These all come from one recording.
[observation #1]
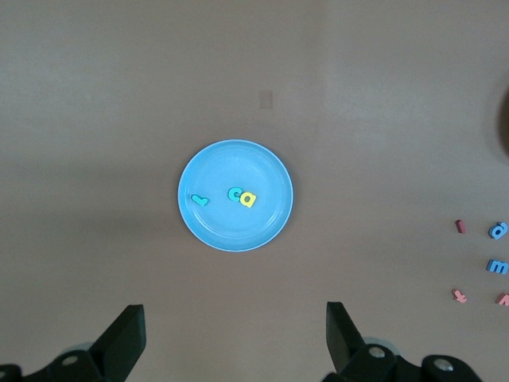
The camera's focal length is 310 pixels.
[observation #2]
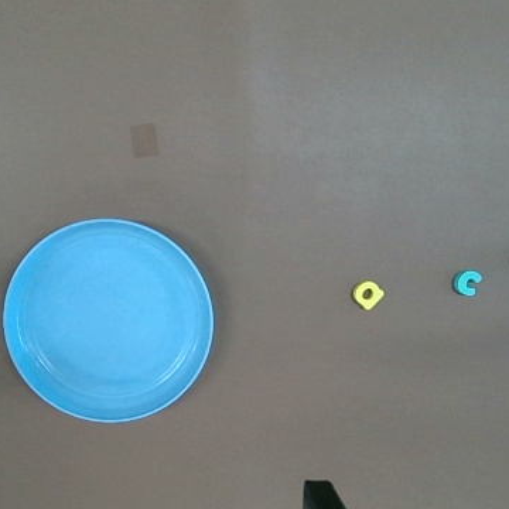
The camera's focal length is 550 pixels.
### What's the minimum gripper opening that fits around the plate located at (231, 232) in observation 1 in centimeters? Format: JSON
{"estimate_cm": 20.0}

